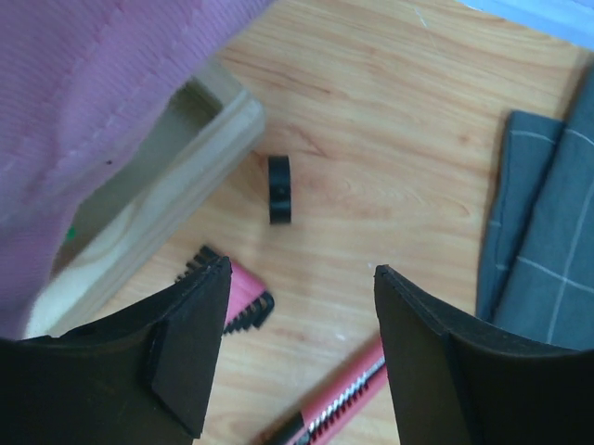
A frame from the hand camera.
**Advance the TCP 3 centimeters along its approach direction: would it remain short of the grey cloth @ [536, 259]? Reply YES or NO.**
YES

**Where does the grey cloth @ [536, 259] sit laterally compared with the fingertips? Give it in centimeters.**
15.9 centimeters to the right

